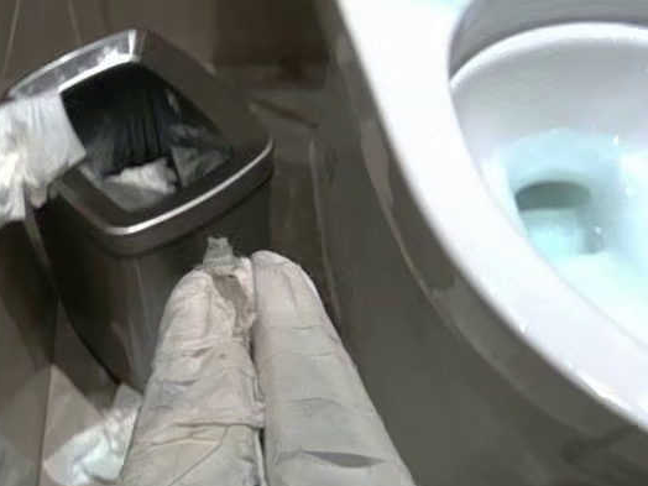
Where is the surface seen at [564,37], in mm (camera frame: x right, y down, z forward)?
(192, -166, 727)

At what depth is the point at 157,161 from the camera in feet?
2.685

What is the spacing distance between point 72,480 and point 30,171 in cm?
34.9

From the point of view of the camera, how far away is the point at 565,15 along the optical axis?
72.8 cm

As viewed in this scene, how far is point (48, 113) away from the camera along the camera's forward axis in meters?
0.681

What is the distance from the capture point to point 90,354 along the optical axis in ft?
2.848

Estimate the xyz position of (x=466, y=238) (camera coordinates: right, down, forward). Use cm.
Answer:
(7.2, -0.2, 44.4)

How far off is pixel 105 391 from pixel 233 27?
22.04 inches

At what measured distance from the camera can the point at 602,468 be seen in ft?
1.489

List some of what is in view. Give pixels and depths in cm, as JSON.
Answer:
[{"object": "bin", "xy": [146, 205], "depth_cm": 68.3}]

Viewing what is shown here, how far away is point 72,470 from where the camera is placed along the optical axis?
0.821 meters

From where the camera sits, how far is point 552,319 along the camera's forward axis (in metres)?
0.422

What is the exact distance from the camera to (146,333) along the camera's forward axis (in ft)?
2.550
